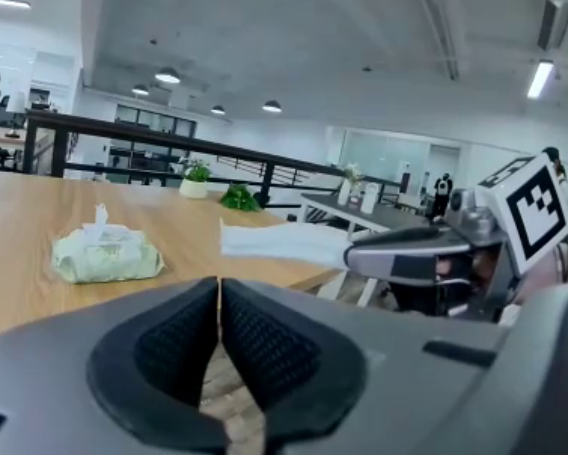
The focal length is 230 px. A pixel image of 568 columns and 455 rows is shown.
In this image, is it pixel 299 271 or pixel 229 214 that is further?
pixel 229 214

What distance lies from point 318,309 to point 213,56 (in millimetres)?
5854

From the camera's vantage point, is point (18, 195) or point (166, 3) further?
point (166, 3)

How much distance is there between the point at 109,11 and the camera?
6.642ft

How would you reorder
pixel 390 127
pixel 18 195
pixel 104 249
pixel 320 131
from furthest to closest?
pixel 320 131, pixel 390 127, pixel 18 195, pixel 104 249

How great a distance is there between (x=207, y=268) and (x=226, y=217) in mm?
387

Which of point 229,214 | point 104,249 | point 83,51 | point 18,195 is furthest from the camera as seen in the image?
point 83,51

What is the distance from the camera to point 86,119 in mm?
683

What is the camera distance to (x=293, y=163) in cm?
183.7

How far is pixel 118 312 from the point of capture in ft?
0.22

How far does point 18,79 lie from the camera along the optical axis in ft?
5.90

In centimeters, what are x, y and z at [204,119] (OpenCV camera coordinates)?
(-244.4, -339.9, 635.9)

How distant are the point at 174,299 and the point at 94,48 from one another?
13.432 ft

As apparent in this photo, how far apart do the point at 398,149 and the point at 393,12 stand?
11.700ft

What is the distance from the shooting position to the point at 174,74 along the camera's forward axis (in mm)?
3310

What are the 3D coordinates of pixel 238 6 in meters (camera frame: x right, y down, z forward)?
(-0.497, -3.510, 2.550)

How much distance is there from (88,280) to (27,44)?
5646 millimetres

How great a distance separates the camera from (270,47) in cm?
383.4

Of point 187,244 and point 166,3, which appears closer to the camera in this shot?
point 187,244

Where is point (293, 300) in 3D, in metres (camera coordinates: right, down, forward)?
(0.004, 0.029, 0.096)

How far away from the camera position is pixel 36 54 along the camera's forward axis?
1851 millimetres

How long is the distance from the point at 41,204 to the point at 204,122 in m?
7.05

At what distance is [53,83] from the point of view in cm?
252.8
